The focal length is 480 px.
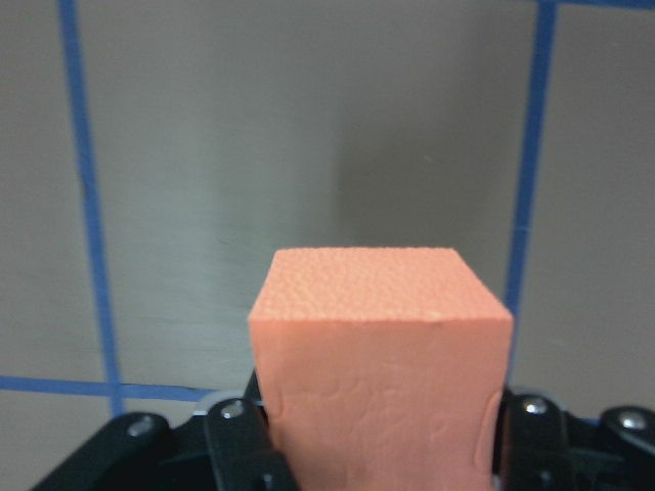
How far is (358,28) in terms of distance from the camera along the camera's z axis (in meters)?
0.23

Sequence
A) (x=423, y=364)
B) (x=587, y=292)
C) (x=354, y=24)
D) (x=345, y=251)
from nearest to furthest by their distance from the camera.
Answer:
(x=423, y=364)
(x=345, y=251)
(x=354, y=24)
(x=587, y=292)

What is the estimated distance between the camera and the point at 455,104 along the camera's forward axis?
240 millimetres

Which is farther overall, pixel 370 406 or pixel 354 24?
pixel 354 24

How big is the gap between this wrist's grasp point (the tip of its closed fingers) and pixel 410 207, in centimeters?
11.5

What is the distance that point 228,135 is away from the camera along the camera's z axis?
24.6cm

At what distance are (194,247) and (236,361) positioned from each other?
72mm

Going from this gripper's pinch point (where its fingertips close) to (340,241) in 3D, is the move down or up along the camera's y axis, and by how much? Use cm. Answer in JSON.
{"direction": "up", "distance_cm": 4.0}

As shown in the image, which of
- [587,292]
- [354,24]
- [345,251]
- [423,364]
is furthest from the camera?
[587,292]

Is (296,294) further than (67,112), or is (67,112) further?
(67,112)

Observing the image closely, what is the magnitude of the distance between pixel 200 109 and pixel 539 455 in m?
0.21

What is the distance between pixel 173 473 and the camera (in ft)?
0.31

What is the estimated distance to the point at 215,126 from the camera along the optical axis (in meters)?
0.24

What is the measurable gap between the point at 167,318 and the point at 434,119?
183mm

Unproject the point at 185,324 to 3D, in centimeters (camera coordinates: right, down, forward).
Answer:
(-8.6, 4.7, 27.5)

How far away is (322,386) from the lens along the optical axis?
11.1 cm

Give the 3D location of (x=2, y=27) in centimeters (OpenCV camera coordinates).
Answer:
(-16.4, -10.7, 23.4)

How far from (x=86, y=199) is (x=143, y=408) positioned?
12.9cm

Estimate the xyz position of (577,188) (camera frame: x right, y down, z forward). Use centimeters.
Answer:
(12.7, -2.9, 25.1)

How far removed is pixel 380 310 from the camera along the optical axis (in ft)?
0.36

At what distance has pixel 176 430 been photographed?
10.2 cm

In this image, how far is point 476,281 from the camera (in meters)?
0.12

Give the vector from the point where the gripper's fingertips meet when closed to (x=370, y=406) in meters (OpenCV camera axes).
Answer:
(-0.003, 0.000, -0.046)

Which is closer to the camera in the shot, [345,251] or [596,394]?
[345,251]

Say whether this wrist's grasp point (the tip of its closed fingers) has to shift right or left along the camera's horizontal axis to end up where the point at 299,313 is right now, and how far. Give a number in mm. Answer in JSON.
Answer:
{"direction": "left", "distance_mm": 20}

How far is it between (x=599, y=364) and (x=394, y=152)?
0.565 feet

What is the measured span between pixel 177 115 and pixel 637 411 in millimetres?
227
